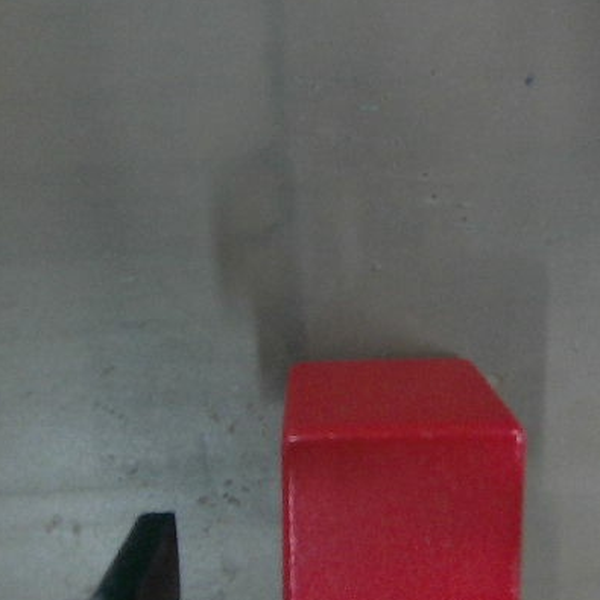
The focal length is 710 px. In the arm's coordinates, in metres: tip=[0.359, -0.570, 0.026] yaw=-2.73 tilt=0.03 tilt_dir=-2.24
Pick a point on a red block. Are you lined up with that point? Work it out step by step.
Red block: pixel (404, 451)
Spot straight below the gripper: (387, 524)
Error right in the image ~ 0.002 m
Error up in the image ~ 0.024 m
Image right, in the arm's axes = (cos(yaw), sin(yaw)) = (cos(-2.73), sin(-2.73)) = (-0.916, -0.400)
Image up, in the arm's axes = (-sin(yaw), cos(yaw)) = (0.400, -0.916)
Move = error right * image right + error up * image up = 0.002 * (-0.916, -0.400) + 0.024 * (0.400, -0.916) = (0.008, -0.023) m
Goal = tip + move = (0.359, -0.570) + (0.008, -0.023) = (0.367, -0.593) m
Distance to move = sqrt(0.008**2 + (-0.023)**2) = 0.024 m
Lined up (within 0.02 m)? 0.024 >= 0.02, so no
